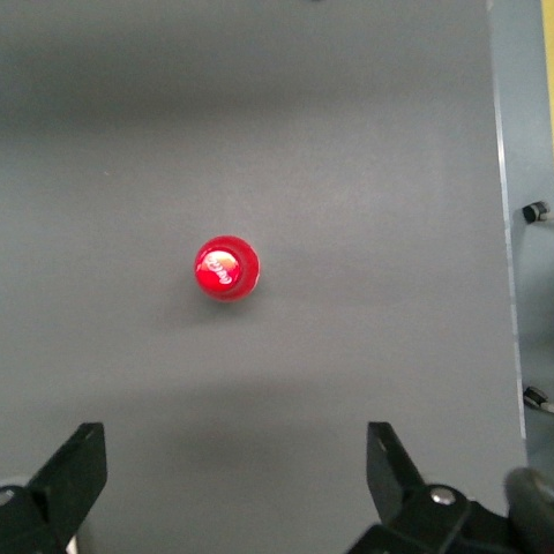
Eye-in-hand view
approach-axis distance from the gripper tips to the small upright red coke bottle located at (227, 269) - 0.155 m
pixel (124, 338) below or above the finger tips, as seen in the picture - above
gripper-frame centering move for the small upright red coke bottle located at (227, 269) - left: 0.012 m, up: 0.039 m
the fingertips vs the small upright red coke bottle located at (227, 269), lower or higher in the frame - lower
